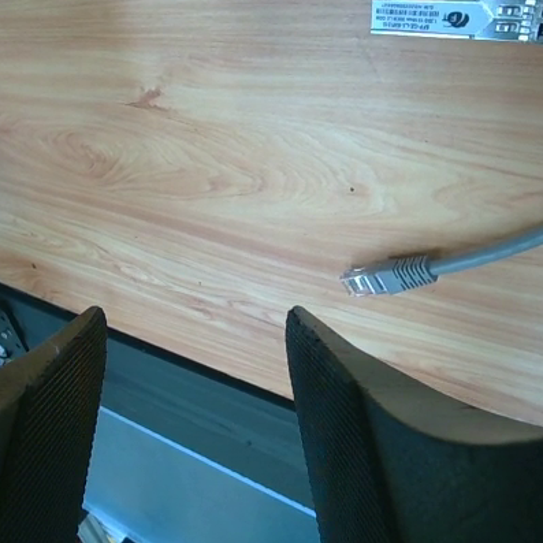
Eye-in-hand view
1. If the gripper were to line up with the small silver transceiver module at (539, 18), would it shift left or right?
Right.
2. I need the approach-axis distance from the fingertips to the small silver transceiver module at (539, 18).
2.4 in from the fingertips.
